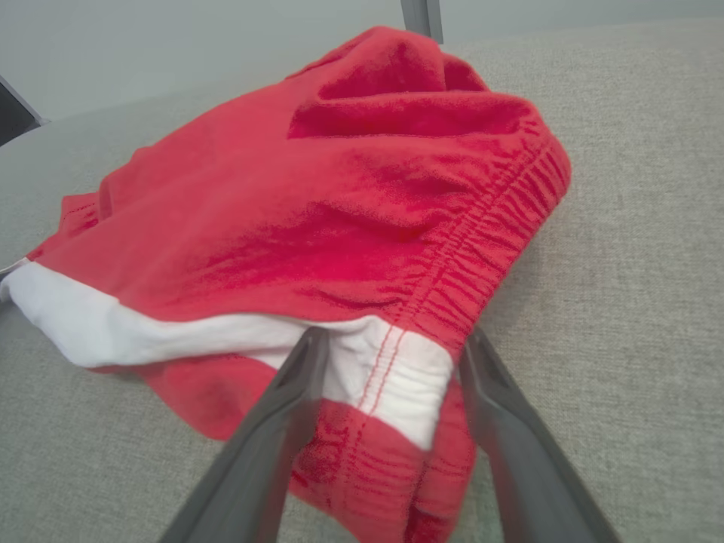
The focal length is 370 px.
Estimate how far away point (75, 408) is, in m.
0.168
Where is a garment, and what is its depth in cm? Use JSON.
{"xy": [340, 206], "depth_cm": 10.6}
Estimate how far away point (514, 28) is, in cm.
52.1
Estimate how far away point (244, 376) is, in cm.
11.7
